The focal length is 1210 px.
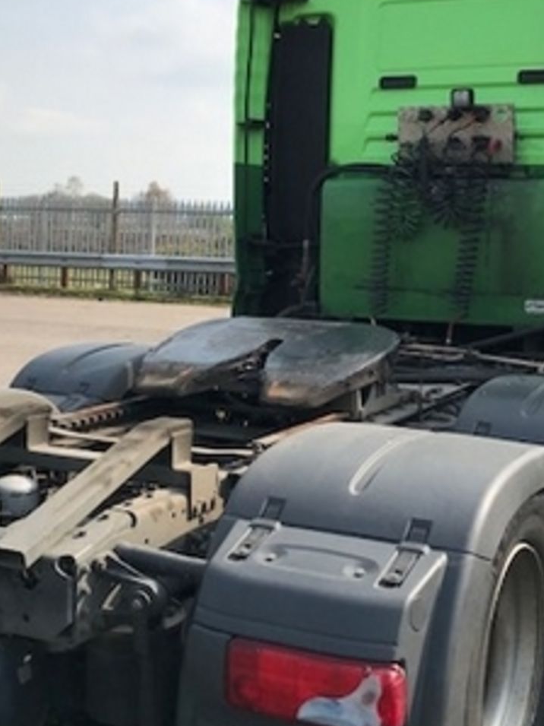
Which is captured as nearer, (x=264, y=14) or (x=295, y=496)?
(x=295, y=496)

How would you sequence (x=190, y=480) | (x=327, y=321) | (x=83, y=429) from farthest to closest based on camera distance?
(x=327, y=321)
(x=83, y=429)
(x=190, y=480)

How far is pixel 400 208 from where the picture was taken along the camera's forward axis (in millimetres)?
5657

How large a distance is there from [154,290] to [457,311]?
17.4 m

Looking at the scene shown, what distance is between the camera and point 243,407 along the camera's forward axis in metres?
4.39

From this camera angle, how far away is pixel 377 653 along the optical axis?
255 cm

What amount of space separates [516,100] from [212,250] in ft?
62.3

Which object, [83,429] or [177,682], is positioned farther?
[83,429]

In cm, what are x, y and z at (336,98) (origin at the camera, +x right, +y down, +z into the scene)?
(32, -131, 596)

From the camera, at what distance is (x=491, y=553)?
109 inches

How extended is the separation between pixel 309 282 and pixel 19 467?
8.44 feet

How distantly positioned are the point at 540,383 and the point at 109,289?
19215 millimetres

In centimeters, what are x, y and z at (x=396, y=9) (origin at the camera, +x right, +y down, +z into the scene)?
(61, -173, 585)

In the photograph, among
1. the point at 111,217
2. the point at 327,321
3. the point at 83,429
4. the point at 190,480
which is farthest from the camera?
the point at 111,217

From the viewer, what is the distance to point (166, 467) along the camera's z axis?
350 centimetres

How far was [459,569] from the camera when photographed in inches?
106

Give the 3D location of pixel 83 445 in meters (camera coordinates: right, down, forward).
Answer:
(-0.61, 0.27, 3.94)

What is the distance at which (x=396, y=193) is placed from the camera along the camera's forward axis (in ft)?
18.6

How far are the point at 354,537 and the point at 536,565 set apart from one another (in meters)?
0.75

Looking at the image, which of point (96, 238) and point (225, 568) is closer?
point (225, 568)

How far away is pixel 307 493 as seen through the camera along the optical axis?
9.62ft

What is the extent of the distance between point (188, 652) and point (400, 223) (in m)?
3.28

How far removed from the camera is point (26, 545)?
279cm
